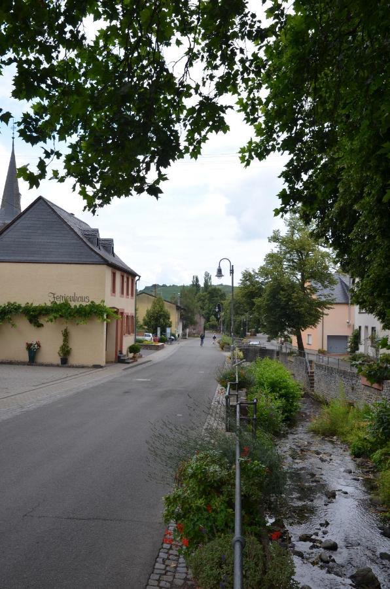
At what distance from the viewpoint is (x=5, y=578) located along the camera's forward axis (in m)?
4.54

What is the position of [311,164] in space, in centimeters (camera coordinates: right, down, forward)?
(175, -195, 716)

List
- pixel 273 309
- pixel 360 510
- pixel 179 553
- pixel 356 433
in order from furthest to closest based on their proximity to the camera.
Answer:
pixel 273 309 → pixel 356 433 → pixel 360 510 → pixel 179 553

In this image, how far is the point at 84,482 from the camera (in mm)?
7461

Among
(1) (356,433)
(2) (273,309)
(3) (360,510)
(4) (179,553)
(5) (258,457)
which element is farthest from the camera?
(2) (273,309)

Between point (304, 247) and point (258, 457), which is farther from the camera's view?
point (304, 247)

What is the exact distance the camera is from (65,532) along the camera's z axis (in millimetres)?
5594

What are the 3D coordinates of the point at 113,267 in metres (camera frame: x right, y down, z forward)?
(-5.17, -1.68, 30.36)

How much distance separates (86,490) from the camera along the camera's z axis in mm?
7117

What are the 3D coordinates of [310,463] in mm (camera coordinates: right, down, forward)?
(2513, 3681, 10406)

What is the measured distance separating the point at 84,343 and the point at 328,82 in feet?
77.7

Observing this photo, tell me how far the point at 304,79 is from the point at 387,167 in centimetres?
156

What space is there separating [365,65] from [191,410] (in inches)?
414

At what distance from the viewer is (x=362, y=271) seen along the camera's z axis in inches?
407

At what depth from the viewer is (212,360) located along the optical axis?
36.6 metres

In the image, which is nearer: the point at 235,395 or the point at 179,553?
the point at 179,553

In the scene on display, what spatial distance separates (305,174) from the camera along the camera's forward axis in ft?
24.1

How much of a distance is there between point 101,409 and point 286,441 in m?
5.55

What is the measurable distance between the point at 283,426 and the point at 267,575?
10172 millimetres

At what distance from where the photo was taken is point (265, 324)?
3475cm

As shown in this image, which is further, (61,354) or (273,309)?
(273,309)

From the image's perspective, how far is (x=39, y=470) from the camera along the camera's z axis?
803 cm

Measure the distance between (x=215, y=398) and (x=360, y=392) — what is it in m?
4.89
